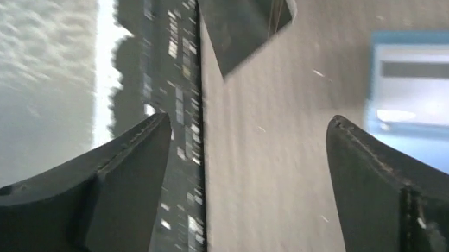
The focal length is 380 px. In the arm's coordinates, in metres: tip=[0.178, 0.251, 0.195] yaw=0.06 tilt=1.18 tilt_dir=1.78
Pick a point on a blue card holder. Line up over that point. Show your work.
Blue card holder: pixel (439, 114)
Where the gripper would land: (321, 156)
Offset right in the picture ≈ 0.093 m
Offset up in the picture ≈ 0.027 m
Picture right, in the arm's axes = (cos(yaw), sin(yaw)) = (cos(0.06), sin(0.06)) = (0.998, 0.060)
Picture up, in the arm's axes = (-sin(yaw), cos(yaw)) = (-0.060, 0.998)
Move = offset right * picture right + offset up * picture up = 0.093 * (0.998, 0.060) + 0.027 * (-0.060, 0.998) = (0.091, 0.033) m
Target = tip + move = (0.178, 0.251) + (0.091, 0.033) = (0.269, 0.284) m
Length of the move = sqrt(0.091^2 + 0.033^2) = 0.097 m
Lined up before the move (within 0.02 m)? 0.097 >= 0.02, so no
